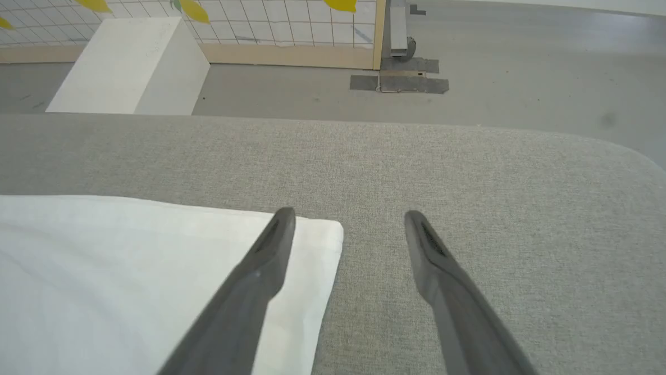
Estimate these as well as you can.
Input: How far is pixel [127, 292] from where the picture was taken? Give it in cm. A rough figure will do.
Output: 18 cm.
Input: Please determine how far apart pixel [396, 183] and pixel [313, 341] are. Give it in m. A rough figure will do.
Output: approx 0.12 m
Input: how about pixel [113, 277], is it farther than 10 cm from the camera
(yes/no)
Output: yes
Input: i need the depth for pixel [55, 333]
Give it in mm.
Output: 167 mm from the camera.
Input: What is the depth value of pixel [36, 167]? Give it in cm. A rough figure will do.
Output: It's about 23 cm away.
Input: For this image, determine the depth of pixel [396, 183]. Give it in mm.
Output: 207 mm, roughly.
